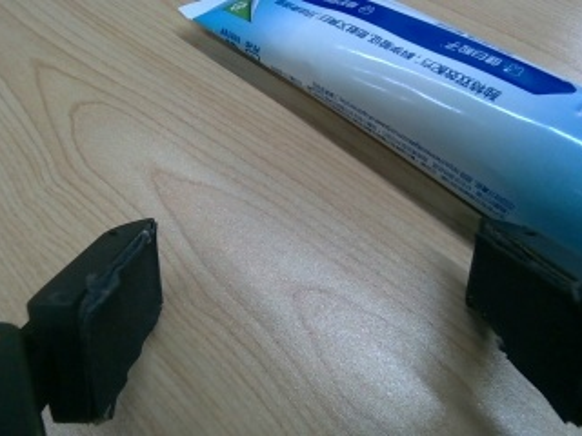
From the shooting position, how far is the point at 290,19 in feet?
0.41

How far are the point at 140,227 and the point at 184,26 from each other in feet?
0.35

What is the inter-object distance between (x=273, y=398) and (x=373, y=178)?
0.223ft

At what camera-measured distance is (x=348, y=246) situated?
0.11m

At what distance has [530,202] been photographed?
0.09 m

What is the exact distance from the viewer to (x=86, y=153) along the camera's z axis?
0.12m

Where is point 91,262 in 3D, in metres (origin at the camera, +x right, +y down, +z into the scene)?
(-0.036, 0.008, 0.069)

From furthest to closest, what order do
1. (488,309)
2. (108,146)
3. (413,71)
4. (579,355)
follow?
(108,146) > (413,71) > (488,309) > (579,355)

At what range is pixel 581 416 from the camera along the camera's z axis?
6.3 cm

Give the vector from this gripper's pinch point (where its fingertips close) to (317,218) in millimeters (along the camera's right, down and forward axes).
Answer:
(2, -6, 2)

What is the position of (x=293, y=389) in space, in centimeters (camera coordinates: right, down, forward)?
(0.1, 4.0, 9.3)

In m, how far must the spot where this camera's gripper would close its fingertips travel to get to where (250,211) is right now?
0.02

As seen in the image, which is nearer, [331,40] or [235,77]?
[331,40]

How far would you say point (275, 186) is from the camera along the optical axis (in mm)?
120

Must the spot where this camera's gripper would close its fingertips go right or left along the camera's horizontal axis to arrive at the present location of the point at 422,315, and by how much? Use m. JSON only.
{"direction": "right", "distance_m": 0.028}

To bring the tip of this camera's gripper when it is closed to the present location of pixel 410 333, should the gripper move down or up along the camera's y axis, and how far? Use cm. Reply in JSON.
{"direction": "down", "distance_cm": 2.2}

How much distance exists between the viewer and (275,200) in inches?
4.61

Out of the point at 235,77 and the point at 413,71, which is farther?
the point at 235,77

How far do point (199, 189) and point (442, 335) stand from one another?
78 millimetres

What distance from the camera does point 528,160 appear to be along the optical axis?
0.09 m

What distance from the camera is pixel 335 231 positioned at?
11.2 cm

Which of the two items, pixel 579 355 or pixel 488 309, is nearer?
pixel 579 355

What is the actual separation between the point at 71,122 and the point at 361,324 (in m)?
0.11

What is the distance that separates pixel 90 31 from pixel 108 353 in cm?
14.1

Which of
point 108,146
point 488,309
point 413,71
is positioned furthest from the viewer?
point 108,146

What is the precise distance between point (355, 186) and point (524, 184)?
44 mm

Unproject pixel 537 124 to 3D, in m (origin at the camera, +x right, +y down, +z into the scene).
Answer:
(0.057, -0.022, 0.092)
